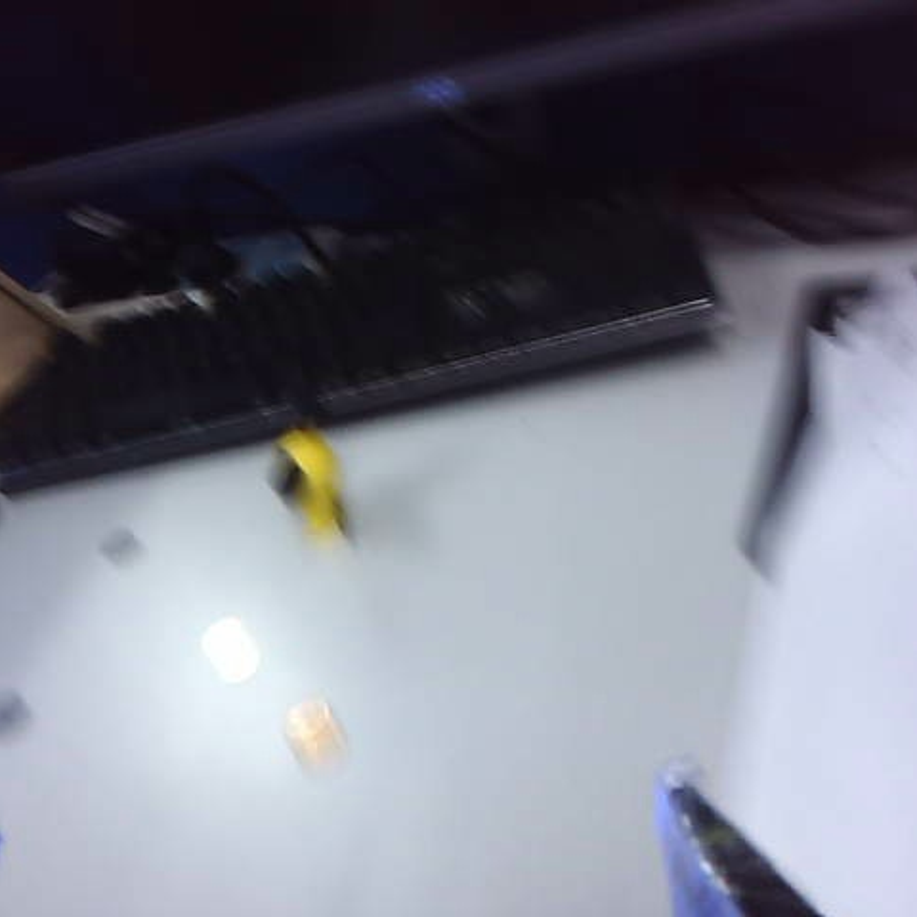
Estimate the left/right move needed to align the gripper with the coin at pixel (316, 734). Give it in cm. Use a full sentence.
Relative to the jaws, the side-to-side position of the coin at pixel (316, 734) is 2.8 centimeters left.
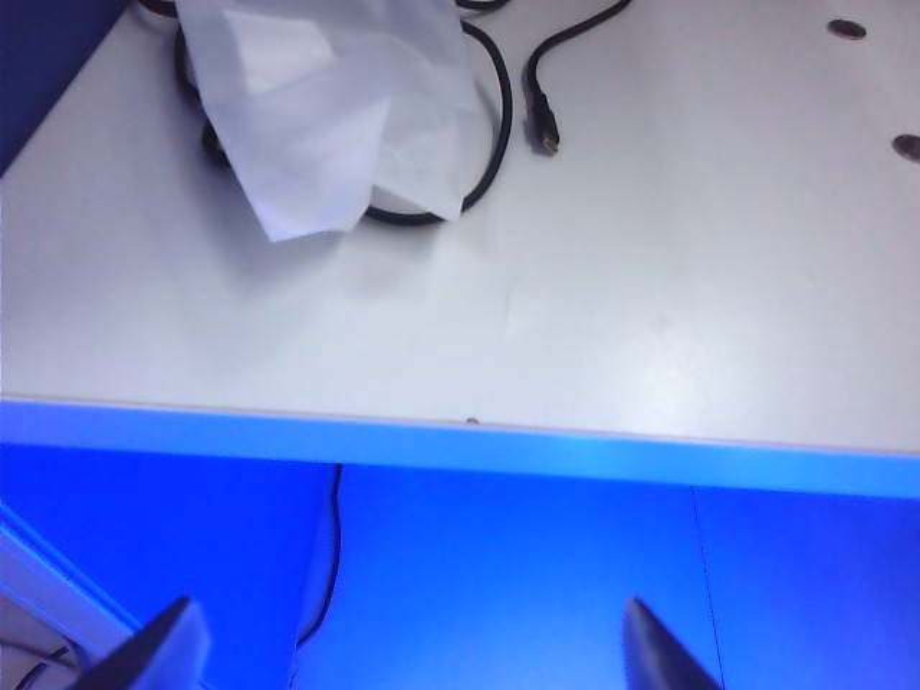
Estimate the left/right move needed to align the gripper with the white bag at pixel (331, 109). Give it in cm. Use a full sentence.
Relative to the jaws, the side-to-side position of the white bag at pixel (331, 109) is 3.7 centimeters left.
